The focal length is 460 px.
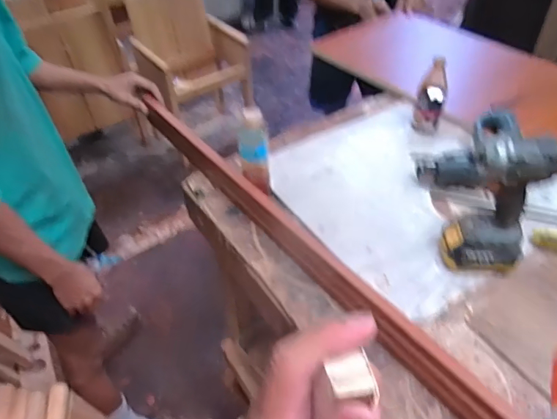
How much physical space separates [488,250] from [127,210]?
1850 millimetres

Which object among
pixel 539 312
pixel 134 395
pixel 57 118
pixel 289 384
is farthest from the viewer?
pixel 57 118

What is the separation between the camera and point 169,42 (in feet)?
7.47

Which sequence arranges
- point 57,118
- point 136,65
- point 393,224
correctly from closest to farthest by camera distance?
point 393,224
point 57,118
point 136,65

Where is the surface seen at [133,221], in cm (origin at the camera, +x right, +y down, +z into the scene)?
(-69.3, 5.6, 218.3)

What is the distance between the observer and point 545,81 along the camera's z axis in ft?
4.00

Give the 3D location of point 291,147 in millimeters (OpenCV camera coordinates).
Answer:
(29, -139, 1027)

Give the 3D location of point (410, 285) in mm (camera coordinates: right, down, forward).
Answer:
(213, 123, 743)

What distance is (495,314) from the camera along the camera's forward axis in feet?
2.33

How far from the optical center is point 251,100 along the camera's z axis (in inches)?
94.52

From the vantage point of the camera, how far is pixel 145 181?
7.749 feet

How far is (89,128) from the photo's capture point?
2.25 metres

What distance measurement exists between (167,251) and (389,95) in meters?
1.24

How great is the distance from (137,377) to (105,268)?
518 mm

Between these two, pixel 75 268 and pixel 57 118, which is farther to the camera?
pixel 57 118

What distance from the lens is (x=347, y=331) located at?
206mm

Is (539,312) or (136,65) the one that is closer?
(539,312)

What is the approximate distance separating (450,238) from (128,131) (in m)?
2.19

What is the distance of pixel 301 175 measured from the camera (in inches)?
37.27

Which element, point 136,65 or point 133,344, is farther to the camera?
point 136,65

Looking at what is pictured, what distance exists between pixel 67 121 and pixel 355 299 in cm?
187.3

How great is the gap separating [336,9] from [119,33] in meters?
1.14

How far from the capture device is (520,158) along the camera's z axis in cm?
60.8
